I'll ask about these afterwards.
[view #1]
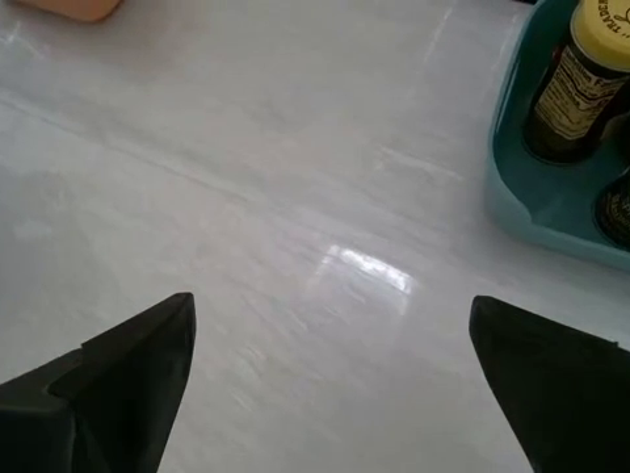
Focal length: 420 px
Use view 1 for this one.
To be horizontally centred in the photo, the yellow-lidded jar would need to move left.
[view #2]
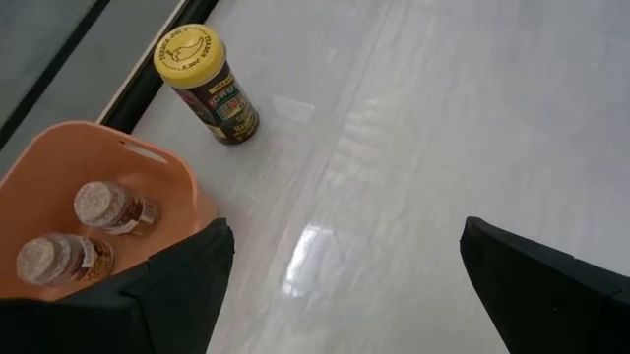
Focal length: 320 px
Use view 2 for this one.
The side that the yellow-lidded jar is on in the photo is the left.
